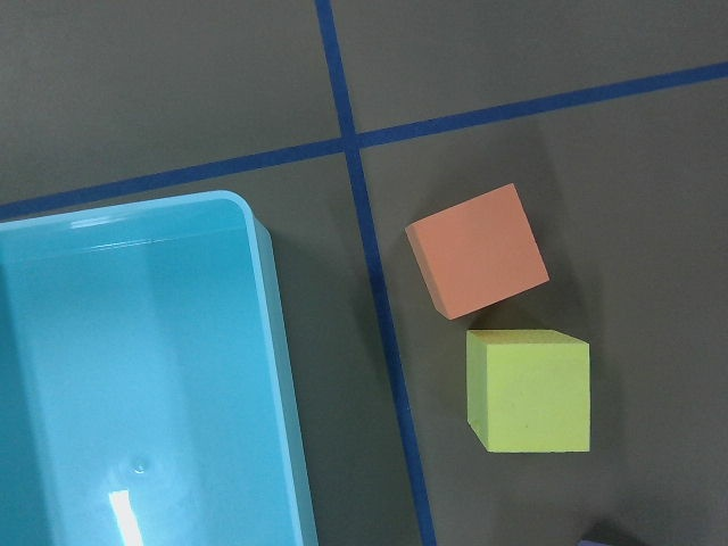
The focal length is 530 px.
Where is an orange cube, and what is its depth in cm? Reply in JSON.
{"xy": [478, 249], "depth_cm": 30.6}
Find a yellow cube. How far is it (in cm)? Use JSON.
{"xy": [529, 390], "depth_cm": 31.2}
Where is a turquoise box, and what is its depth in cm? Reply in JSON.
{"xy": [114, 364], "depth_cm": 36.5}
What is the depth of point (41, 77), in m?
0.357
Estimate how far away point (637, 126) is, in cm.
36.2
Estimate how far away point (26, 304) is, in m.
0.363
